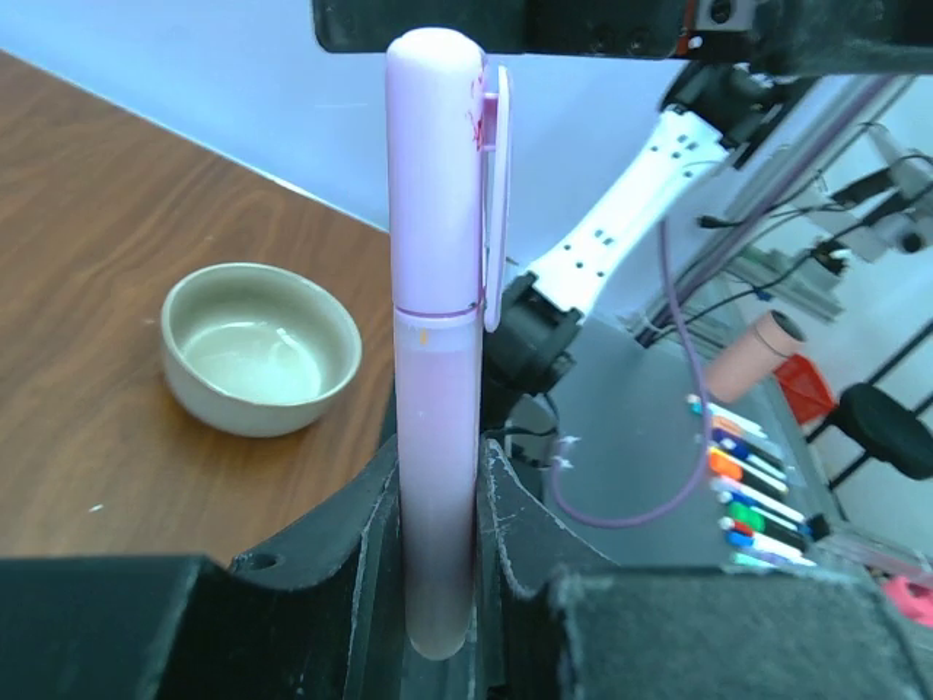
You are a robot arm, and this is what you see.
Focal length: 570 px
breadth of the bowl (centimeters)	14.0
further back: the pink pen or the bowl	bowl
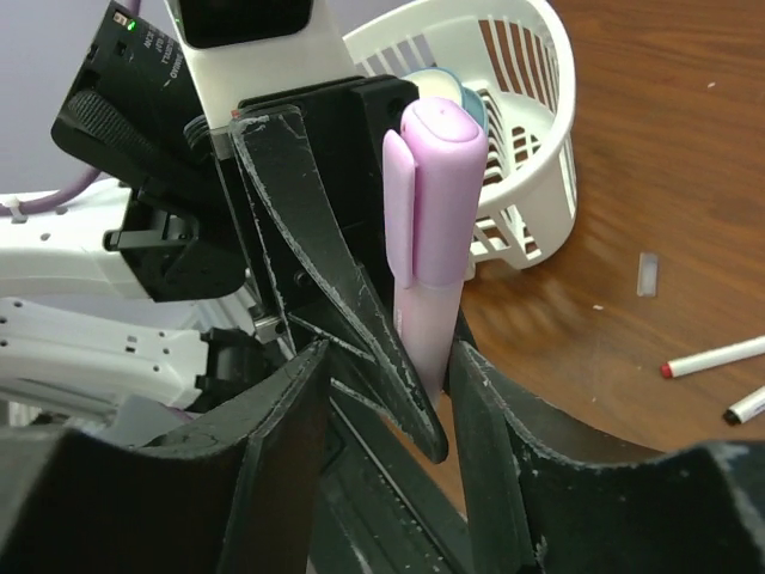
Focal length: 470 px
breadth of the thicker pink pen (centimeters)	2.1
further back: the white slatted basket or the thicker pink pen	white slatted basket
